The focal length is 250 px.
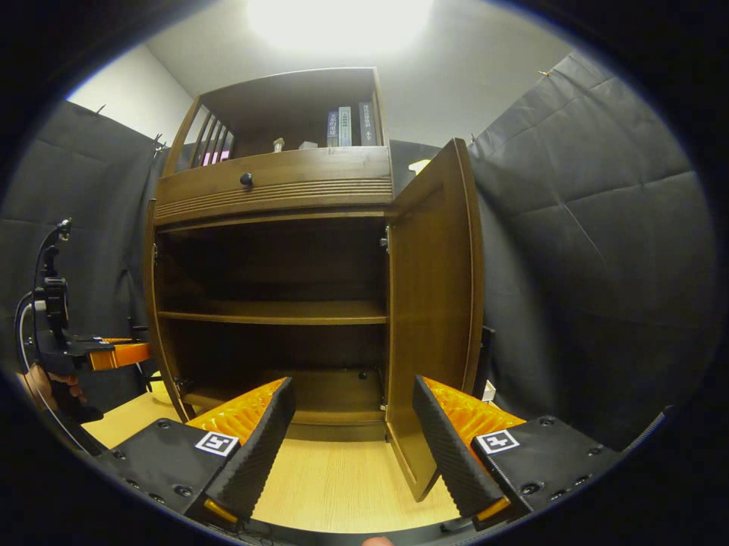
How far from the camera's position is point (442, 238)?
0.208 metres

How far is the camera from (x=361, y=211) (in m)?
0.437

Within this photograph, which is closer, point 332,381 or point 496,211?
point 332,381

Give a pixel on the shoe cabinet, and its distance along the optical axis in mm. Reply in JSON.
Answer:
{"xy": [276, 189], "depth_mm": 428}

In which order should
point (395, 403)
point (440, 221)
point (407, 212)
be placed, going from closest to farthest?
point (440, 221) → point (407, 212) → point (395, 403)

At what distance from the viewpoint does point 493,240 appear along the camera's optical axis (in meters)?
1.002

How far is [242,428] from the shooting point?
0.076m

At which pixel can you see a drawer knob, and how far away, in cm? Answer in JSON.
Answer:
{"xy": [247, 180], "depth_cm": 40.9}

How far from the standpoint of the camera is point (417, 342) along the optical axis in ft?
0.942

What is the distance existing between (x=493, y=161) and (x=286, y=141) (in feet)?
3.071

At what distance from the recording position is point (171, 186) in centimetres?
40.7

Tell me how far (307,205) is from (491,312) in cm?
95.7

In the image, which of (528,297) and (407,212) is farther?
(528,297)

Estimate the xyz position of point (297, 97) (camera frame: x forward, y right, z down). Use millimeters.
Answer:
(598, -218, -682)

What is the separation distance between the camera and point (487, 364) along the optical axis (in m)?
0.196

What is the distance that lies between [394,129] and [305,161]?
3.909 ft

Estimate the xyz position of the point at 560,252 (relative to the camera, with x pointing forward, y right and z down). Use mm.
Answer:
(606, 642, -79)

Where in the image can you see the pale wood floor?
(336, 485)

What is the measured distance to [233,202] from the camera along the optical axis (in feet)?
1.381

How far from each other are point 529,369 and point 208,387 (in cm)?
109.2
